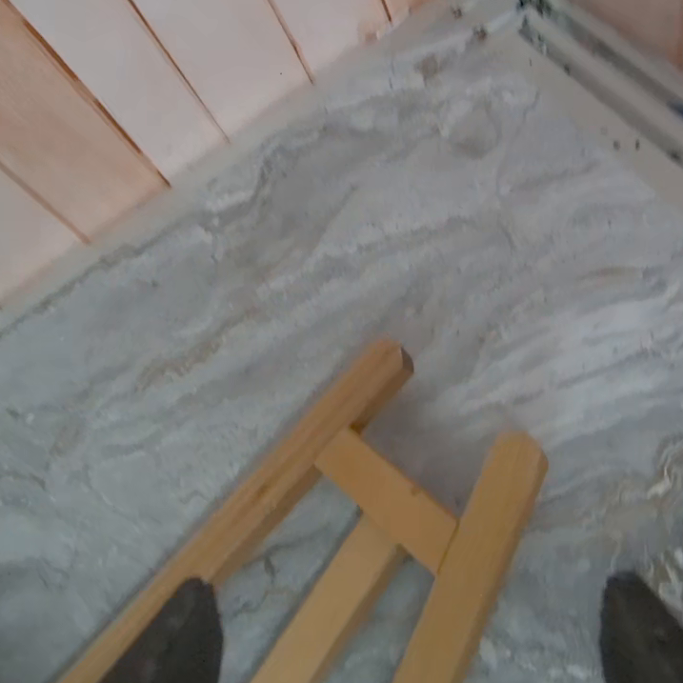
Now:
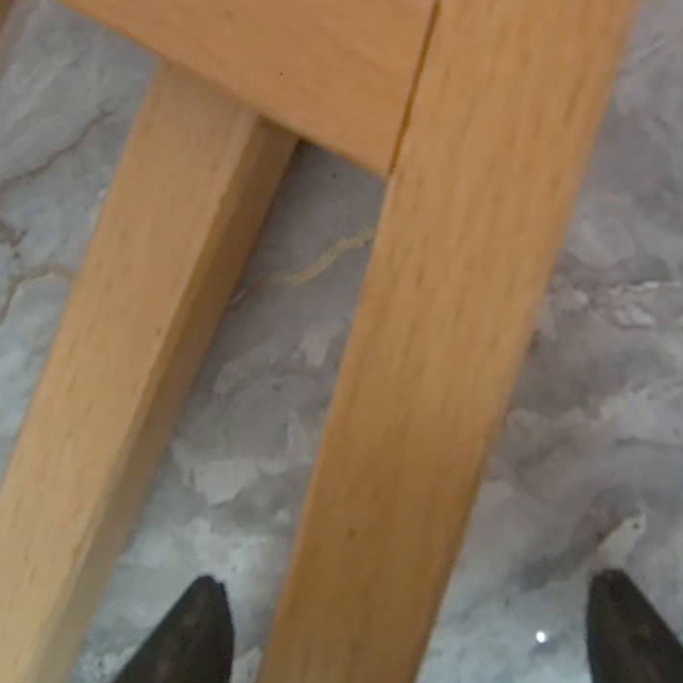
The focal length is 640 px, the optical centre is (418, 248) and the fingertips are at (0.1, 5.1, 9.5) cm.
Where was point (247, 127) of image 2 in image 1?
[390, 546]
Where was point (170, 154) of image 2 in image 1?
[359, 550]
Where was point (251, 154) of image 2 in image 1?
[389, 557]
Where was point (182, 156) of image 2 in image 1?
[364, 552]
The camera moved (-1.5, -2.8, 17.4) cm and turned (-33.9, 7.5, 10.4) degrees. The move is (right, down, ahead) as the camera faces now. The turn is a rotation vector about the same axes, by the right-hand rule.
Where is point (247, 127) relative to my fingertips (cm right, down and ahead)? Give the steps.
In image 1: (390, 546)
Lens distortion: small, but non-square pixels can throw off triangulation
Depth ≈ 8.8 cm
Right of the camera ≈ -2.3 cm
Down from the camera ≈ -1.5 cm
Offset = (right, down, depth) - fingertips = (-2.3, -1.5, 8.8) - (0.1, 5.1, 9.5) = (-2.4, -6.6, -0.7) cm
If I closed now, would that point be between the fingertips? no
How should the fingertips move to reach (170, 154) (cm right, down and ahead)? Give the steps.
In image 1: (359, 550)
Lens distortion: small, but non-square pixels can throw off triangulation
Depth ≈ 9.2 cm
Right of the camera = (x - centre x) × depth / focal length = (170 - 418) × 9.2 / 640 = -3.6 cm
Down from the camera = (y - centre y) × depth / focal length = (154 - 248) × 9.2 / 640 = -1.4 cm
Offset = (right, down, depth) - fingertips = (-3.6, -1.4, 9.2) - (0.1, 5.1, 9.5) = (-3.7, -6.5, -0.3) cm
If I closed now, would that point be between the fingertips? no
